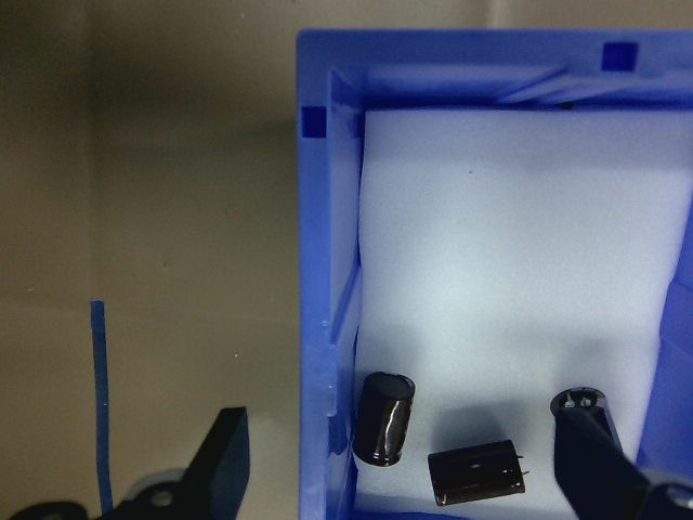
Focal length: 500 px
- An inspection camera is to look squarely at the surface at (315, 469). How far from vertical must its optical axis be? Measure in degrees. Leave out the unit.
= 3
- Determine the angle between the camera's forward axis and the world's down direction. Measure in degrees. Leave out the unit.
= 14
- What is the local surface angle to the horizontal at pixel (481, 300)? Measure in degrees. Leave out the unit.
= 1
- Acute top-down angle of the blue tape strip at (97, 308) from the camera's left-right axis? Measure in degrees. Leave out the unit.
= 85
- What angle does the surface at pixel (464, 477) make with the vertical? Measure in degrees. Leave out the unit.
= 53
